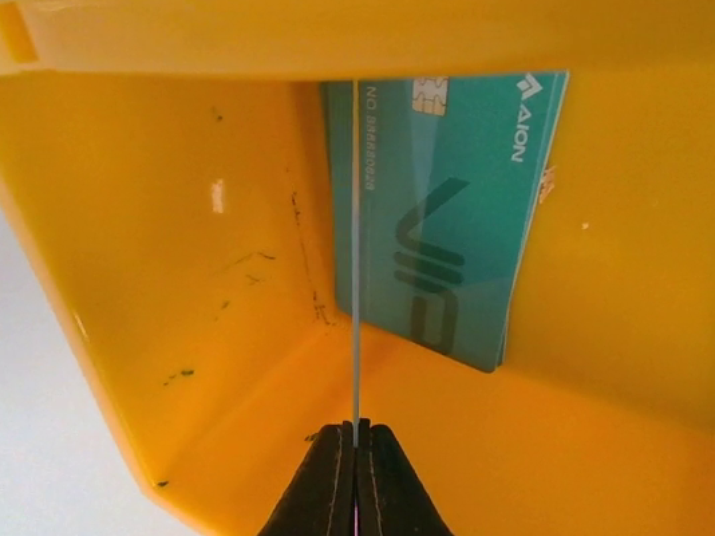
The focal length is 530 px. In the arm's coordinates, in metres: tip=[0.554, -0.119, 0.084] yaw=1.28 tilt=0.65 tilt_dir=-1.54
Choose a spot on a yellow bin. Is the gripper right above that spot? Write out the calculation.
Yellow bin: pixel (131, 91)
Where the gripper would land: (495, 281)
Offset right in the image ≈ -0.066 m
Offset up in the image ≈ 0.049 m
Image right, in the arm's axes = (cos(yaw), sin(yaw)) = (cos(1.28), sin(1.28)) = (0.287, 0.958)
Image up, in the arm's axes = (-sin(yaw), cos(yaw)) = (-0.958, 0.287)
Move = offset right × image right + offset up × image up = -0.066 × (0.287, 0.958) + 0.049 × (-0.958, 0.287) = (-0.066, -0.049) m
New position = tip + move = (0.554, -0.119) + (-0.066, -0.049) = (0.488, -0.168) m
Length of the move = √((-0.066)² + (-0.049)²) = 0.082 m
Lined up (within 0.02 m)? 0.082 ≥ 0.02, so no
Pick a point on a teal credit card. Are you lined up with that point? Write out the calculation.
Teal credit card: pixel (453, 148)
Where the gripper would land: (495, 281)
Offset right in the image ≈ -0.016 m
Offset up in the image ≈ 0.033 m
Image right, in the arm's axes = (cos(yaw), sin(yaw)) = (cos(1.28), sin(1.28)) = (0.287, 0.958)
Image up, in the arm's axes = (-sin(yaw), cos(yaw)) = (-0.958, 0.287)
Move = offset right × image right + offset up × image up = -0.016 × (0.287, 0.958) + 0.033 × (-0.958, 0.287) = (-0.036, -0.006) m
New position = tip + move = (0.554, -0.119) + (-0.036, -0.006) = (0.518, -0.125) m
Length of the move = √((-0.036)² + (-0.006)²) = 0.036 m
Lined up (within 0.02 m)? 0.036 ≥ 0.02, so no
